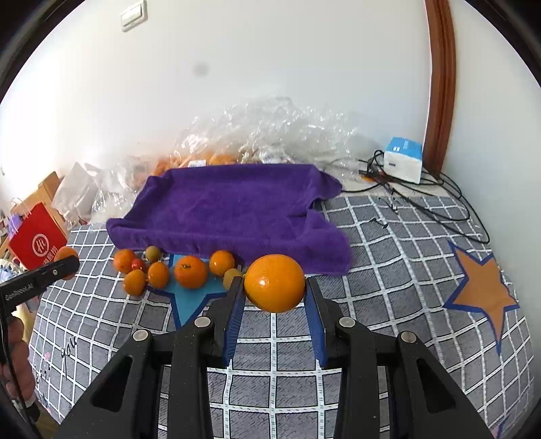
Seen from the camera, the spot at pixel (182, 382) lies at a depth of 4.3 cm.
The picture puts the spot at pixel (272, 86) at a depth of 41.6 cm.
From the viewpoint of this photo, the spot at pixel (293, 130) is 42.1 cm away.
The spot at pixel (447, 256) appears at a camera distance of 22.5 cm.
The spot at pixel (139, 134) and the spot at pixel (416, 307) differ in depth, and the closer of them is the spot at pixel (416, 307).
